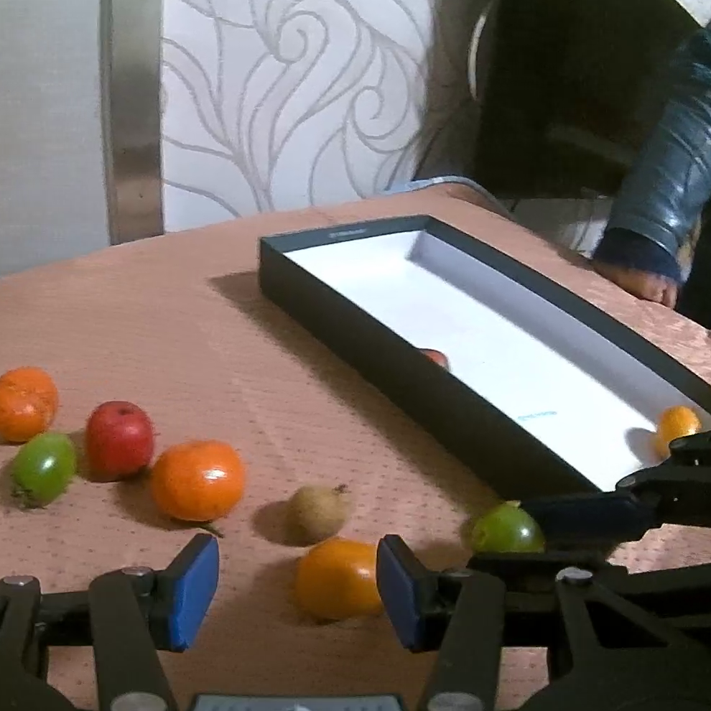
(1) Measuring in pixels up from the bottom edge of the photo, is the red apple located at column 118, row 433 at a lesser height than the tangerine located at column 337, row 585?
a. yes
b. no
Solution: b.
(2) A tray lid slides in from the camera's right side. Which is hidden first: the tangerine located at column 337, row 585 or the red apple?
a. the red apple
b. the tangerine
Solution: b.
(3) Suppose the red apple is to be moved into the tangerine located at column 337, row 585's column of the photo. Is the needed shift toward the right?
a. no
b. yes
Solution: b.
(4) If this photo were flipped vertically, which side would the orange fruit located at column 197, row 478 be on, right or left?
a. left
b. right
Solution: a.
(5) In pixel coordinates with the origin at the top-left and y increasing downward, which has the larger y value: the green fruit located at column 46, row 462 or the tangerine located at column 337, row 585?
a. the green fruit
b. the tangerine
Solution: b.
